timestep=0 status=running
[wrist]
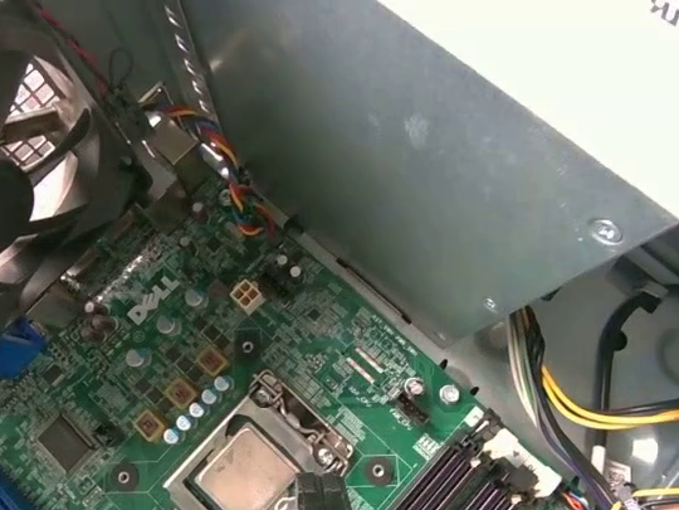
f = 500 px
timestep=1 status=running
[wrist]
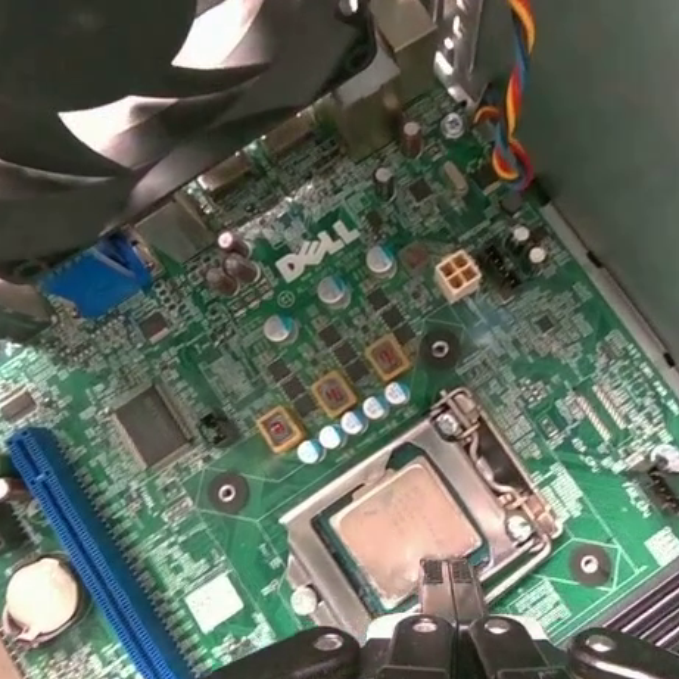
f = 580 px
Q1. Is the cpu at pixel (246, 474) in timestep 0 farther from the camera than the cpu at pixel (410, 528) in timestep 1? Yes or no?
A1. yes

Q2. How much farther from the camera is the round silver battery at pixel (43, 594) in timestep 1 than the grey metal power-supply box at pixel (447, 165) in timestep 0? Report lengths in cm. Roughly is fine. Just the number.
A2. 5

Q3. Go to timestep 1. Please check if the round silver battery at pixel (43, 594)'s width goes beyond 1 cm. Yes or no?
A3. yes

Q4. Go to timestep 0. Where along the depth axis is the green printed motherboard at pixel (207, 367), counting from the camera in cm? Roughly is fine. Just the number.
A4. 21

